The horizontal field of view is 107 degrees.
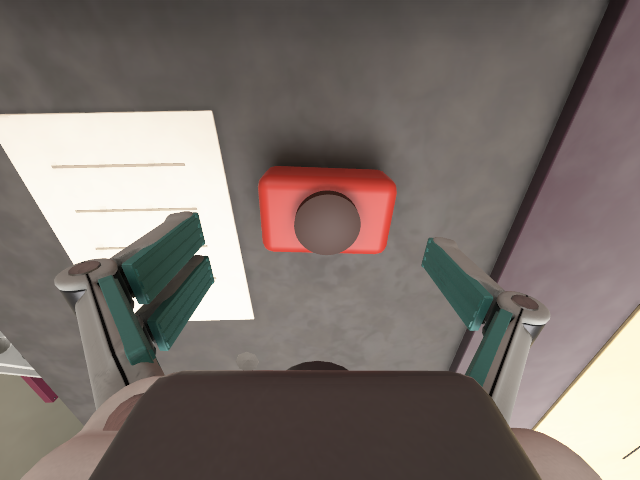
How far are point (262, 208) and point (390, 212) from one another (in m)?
0.120

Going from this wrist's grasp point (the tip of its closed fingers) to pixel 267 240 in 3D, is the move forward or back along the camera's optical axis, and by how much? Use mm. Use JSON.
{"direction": "forward", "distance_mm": 102}

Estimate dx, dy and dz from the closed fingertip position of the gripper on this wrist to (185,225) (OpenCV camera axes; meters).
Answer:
(-0.060, -0.012, -0.023)

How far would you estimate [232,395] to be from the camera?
0.020m

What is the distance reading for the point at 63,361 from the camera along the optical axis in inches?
15.89

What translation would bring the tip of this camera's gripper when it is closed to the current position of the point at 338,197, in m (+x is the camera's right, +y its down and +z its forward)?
(0.018, -0.042, 0.068)

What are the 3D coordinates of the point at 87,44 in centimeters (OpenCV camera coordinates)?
(-20.2, -17.0, 20.7)

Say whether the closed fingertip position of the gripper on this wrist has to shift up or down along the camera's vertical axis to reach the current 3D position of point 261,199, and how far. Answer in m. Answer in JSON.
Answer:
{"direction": "up", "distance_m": 0.043}

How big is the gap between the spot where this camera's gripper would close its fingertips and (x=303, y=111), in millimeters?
167

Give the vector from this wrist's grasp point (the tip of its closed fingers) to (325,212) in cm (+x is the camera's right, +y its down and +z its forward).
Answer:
(0.7, -2.9, 7.1)

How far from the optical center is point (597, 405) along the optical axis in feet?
1.495

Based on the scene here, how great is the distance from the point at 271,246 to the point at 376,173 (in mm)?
126

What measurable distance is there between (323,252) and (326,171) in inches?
3.12

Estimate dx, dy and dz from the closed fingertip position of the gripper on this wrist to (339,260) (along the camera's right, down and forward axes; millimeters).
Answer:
(28, 22, 185)

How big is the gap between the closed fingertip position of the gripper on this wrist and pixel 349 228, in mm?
86

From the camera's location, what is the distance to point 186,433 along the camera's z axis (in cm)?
1.7

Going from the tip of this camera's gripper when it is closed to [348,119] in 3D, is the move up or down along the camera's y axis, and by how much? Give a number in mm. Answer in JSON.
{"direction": "up", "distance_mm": 126}

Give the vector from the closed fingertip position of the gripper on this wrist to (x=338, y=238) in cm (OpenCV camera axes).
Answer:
(1.9, -0.7, 8.3)

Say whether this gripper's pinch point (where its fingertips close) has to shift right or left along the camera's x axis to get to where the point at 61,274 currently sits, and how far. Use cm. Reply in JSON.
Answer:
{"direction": "left", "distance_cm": 7.7}

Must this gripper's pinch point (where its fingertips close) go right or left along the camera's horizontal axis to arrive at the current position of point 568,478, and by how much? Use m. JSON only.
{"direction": "right", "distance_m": 0.034}
